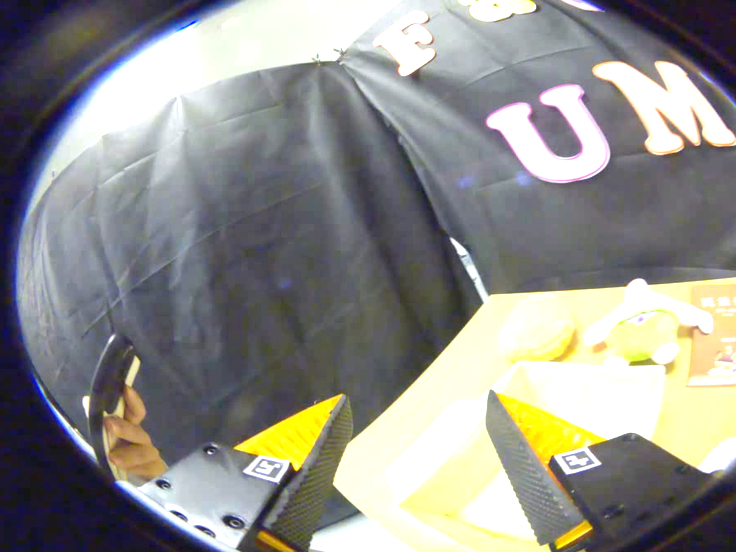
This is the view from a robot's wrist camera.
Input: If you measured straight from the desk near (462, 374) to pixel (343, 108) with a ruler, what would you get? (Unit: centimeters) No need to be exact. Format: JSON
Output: {"answer_cm": 113}
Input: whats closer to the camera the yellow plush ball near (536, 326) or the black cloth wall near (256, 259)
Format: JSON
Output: {"answer": "yellow plush ball"}
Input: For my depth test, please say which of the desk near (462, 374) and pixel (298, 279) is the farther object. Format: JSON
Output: {"answer": "pixel (298, 279)"}
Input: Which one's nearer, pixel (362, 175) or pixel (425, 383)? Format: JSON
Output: {"answer": "pixel (425, 383)"}
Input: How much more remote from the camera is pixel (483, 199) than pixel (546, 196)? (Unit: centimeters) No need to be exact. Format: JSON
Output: {"answer_cm": 18}
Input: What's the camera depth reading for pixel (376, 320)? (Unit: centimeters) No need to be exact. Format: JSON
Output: {"answer_cm": 79}
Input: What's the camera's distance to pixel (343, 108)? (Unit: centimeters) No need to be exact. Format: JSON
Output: {"answer_cm": 87}
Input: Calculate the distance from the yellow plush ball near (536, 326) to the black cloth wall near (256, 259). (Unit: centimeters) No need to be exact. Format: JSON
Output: {"answer_cm": 69}
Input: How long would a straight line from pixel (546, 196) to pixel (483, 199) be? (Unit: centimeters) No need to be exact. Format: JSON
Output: {"answer_cm": 22}
